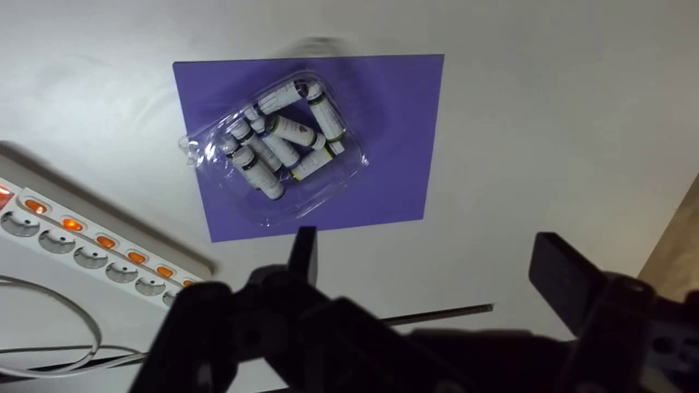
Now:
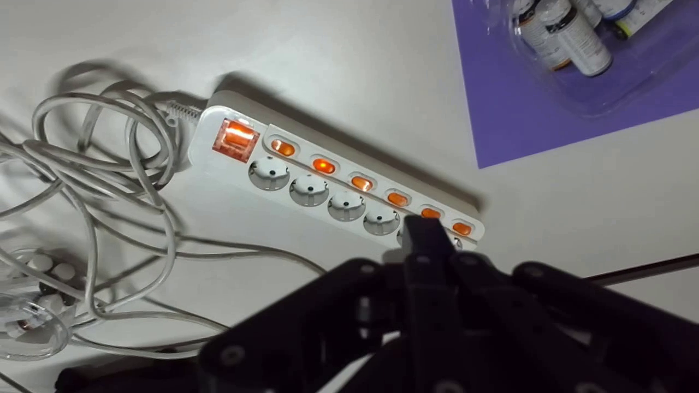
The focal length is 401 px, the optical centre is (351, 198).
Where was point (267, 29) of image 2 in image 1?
[38, 119]
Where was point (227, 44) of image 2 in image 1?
[0, 121]
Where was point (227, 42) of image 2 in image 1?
[0, 120]
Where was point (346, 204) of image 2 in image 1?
[95, 254]
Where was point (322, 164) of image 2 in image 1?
[71, 223]
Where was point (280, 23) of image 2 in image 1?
[50, 118]
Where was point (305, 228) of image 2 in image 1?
[59, 268]
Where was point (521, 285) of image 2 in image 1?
on the gripper
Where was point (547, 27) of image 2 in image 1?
[241, 166]
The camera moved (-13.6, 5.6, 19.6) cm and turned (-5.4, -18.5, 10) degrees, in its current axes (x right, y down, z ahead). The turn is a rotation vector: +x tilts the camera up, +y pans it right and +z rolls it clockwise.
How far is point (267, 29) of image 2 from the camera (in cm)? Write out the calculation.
Match in image 1: (38, 119)
Lens distortion: small
Without the rotation = (38, 119) rotated by (5.4, 18.5, -10) degrees = (196, 133)
Disparity in y = 133 - 29 = 104 px
Pixels from centre = 133 - 198 = -65 px
Depth = (focal length * move down - pixels from centre * move ahead) / disparity = (401 * 5.6 - (-65) * 19.6) / 104 = (2245.6 - (-1274)) / 104 = 3519.6 / 104 = 33.8 cm
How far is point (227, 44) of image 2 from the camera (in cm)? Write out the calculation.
Match in image 1: (0, 121)
Lens distortion: small
Without the rotation = (0, 121) rotated by (5.4, 18.5, -10) degrees = (171, 141)
Disparity in y = 141 - 44 = 97 px
Pixels from centre = 141 - 198 = -57 px
Depth = (focal length * move down - pixels from centre * move ahead) / disparity = (401 * 5.6 - (-57) * 19.6) / 97 = (2245.6 - (-1117.2)) / 97 = 3362.8 / 97 = 34.7 cm
